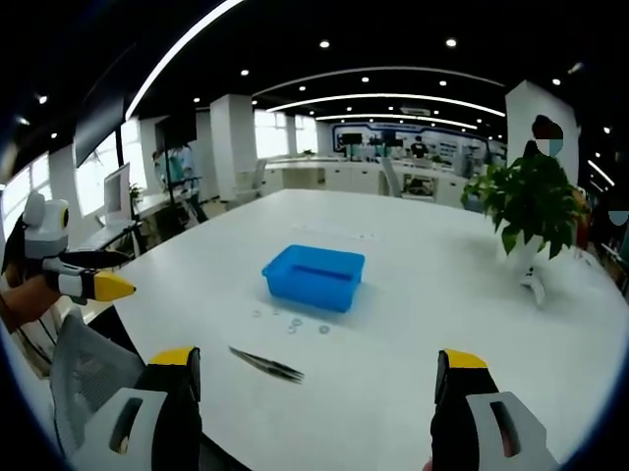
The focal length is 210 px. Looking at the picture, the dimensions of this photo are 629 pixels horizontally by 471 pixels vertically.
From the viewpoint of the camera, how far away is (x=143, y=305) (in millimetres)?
341

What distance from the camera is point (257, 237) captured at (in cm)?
62.9

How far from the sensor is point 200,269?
0.48m

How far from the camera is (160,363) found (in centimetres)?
6.8

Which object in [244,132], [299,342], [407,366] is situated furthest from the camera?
[244,132]

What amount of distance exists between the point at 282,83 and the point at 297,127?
2.35m

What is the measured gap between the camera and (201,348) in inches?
10.49

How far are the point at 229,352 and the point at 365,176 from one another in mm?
2625

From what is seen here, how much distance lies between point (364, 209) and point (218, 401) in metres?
0.81

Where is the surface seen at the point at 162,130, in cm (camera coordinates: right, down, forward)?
(-128.6, -99.1, 115.1)

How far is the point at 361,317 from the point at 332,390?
0.14 m

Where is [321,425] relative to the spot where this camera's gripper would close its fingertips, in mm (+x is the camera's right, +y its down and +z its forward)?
(1, 136, 47)

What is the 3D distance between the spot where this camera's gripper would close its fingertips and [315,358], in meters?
0.16

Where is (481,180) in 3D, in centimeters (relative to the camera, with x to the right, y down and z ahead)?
(47.4, -20.3, 43.8)

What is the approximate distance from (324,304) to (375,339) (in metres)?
0.10

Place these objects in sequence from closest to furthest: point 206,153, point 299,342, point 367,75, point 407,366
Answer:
point 407,366 → point 299,342 → point 367,75 → point 206,153

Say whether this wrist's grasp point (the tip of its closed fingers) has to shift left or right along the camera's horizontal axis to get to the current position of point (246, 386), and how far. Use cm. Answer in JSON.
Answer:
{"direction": "left", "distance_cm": 9.7}

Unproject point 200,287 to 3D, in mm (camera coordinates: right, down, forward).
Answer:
(-260, 85, 407)

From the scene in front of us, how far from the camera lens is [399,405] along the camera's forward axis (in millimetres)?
184

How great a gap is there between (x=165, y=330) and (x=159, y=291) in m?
0.15

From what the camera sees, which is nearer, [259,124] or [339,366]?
[339,366]

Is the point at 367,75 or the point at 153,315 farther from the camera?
the point at 367,75

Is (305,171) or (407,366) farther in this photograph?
(305,171)

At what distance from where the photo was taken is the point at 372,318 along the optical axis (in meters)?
0.32

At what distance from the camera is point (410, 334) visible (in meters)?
0.28

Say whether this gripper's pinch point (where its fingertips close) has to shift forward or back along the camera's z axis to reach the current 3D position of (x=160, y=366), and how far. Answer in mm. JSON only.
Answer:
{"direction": "back", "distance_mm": 60}

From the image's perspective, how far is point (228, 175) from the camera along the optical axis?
3.66 m
